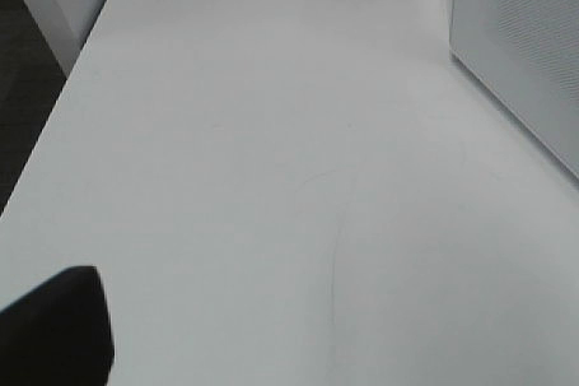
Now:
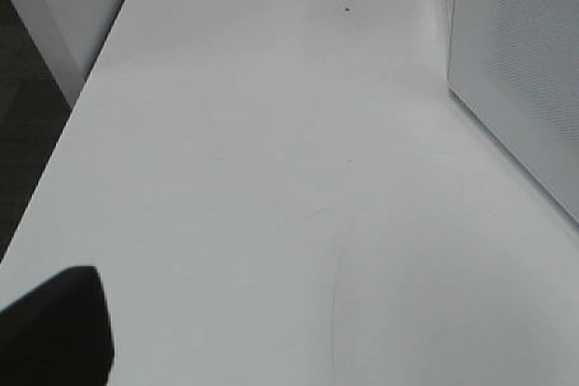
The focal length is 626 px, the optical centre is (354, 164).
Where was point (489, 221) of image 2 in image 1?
[492, 184]
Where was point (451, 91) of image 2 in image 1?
[454, 56]
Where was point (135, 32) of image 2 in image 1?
[132, 1]
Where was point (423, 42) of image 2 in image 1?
[425, 9]
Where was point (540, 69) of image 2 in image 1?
[545, 25]
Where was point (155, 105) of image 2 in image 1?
[152, 72]
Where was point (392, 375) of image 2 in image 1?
[394, 336]
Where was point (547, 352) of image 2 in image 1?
[552, 313]
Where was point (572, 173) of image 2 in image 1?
[577, 134]
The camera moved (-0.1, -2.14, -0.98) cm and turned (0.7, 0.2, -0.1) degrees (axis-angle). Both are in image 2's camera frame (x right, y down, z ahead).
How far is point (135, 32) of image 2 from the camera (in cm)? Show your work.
Same point in image 1: (132, 1)
Lens distortion: small
Without the rotation = (132, 1) rotated by (-0.7, -0.2, 0.1) degrees = (131, 9)
Disparity in y = 9 − 32 = -23 px
Pixels from centre = 9 − 164 = -155 px
Depth = (focal length × move down − pixels from centre × move ahead) ÷ disparity = (626 × (-2.14) − (-155) × (-0.98)) ÷ (-23) = (-1339.64 − 151.9) ÷ (-23) = -1491.54 ÷ (-23) = 64.8 cm
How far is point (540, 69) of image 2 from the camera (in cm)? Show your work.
Same point in image 1: (545, 25)
Lens distortion: small
Without the rotation = (545, 25) rotated by (-0.7, -0.2, 0.1) degrees = (542, 33)
Disparity in y = 33 − 69 = -36 px
Pixels from centre = 33 − 164 = -131 px
Depth = (focal length × move down − pixels from centre × move ahead) ÷ disparity = (626 × (-2.14) − (-131) × (-0.98)) ÷ (-36) = (-1339.64 − 128.38) ÷ (-36) = -1468.02 ÷ (-36) = 40.8 cm
